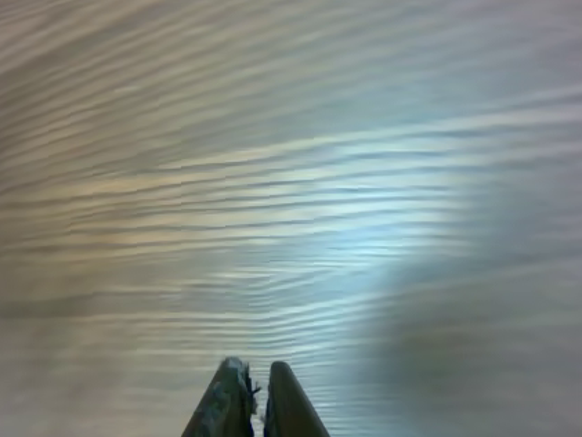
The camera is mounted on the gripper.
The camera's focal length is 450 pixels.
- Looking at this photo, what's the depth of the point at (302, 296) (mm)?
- 242 millimetres
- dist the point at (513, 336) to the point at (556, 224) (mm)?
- 56 millimetres
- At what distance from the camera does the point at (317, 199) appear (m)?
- 0.243 metres
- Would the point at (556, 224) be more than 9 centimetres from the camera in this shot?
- yes
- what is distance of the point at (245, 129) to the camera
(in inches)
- 10.1 inches
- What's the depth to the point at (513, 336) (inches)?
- 8.5 inches
